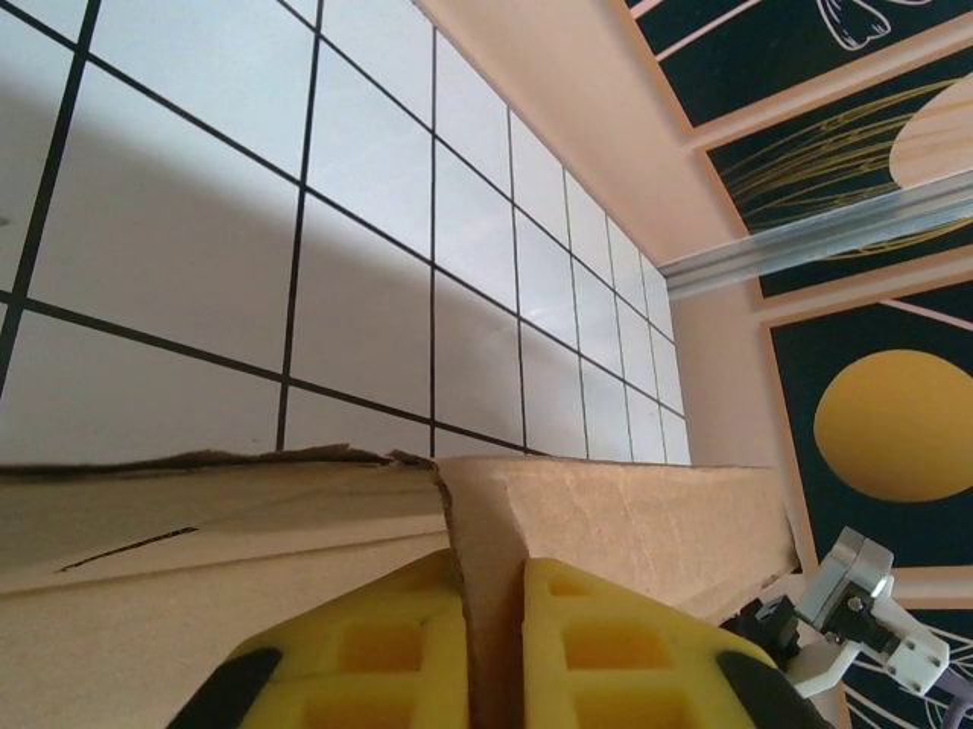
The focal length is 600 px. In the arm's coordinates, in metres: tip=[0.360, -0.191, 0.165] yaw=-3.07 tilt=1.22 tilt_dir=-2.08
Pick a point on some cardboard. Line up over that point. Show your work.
Cardboard: at (107, 545)
Spot straight below the gripper: (64, 612)
Gap right in the picture ~ 0.007 m
Gap up in the picture ~ 0.019 m
Picture right, in the arm's axes = (cos(yaw), sin(yaw)) = (cos(-3.07), sin(-3.07)) = (-0.997, -0.072)
Picture up, in the arm's axes = (-sin(yaw), cos(yaw)) = (0.072, -0.997)
Move = gap right * picture right + gap up * picture up = 0.007 * (-0.997, -0.072) + 0.019 * (0.072, -0.997) = (-0.006, -0.019) m
Goal = tip + move = (0.360, -0.191) + (-0.006, -0.019) = (0.354, -0.210) m
Distance to move = sqrt((-0.006)**2 + (-0.019)**2) = 0.01992 m
Already lined up (within 0.02 m)? 0.01992 < 0.02, so yes
